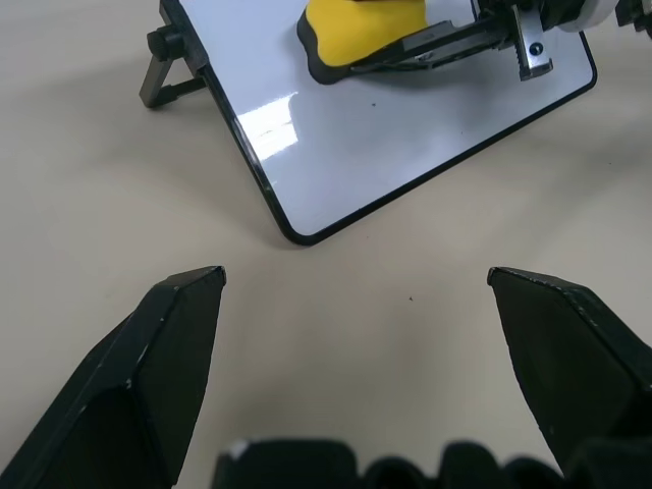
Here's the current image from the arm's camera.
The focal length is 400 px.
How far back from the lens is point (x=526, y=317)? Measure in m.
about 0.087 meters
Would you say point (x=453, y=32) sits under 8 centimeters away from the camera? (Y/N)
N
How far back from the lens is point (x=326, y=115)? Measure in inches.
about 8.0 inches
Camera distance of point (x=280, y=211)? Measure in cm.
about 19.1 centimeters
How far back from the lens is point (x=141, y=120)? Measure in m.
about 0.244 meters
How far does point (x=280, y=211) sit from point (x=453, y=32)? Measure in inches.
about 4.7 inches
